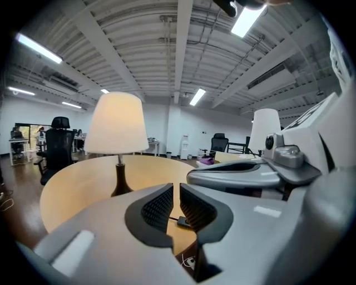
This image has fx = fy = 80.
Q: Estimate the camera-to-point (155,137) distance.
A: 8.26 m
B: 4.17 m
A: B: 4.17 m
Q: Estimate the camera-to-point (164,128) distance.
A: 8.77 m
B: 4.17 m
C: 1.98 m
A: B: 4.17 m
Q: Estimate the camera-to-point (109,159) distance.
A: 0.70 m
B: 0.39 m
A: A: 0.70 m
